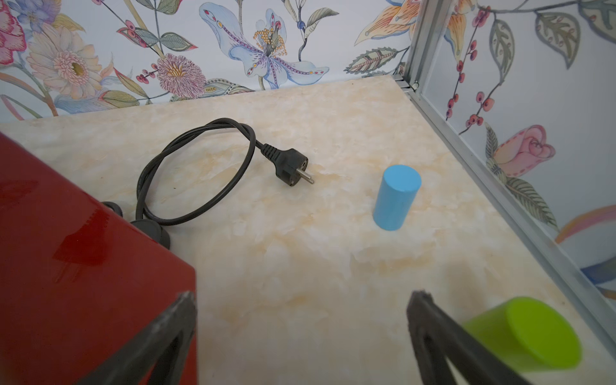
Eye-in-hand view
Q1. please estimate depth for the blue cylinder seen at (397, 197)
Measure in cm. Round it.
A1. 18 cm

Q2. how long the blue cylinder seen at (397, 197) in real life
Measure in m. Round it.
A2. 0.06 m

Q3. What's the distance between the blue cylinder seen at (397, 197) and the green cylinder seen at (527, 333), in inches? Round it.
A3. 4 in

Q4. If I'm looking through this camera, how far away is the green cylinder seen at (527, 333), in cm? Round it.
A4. 11 cm

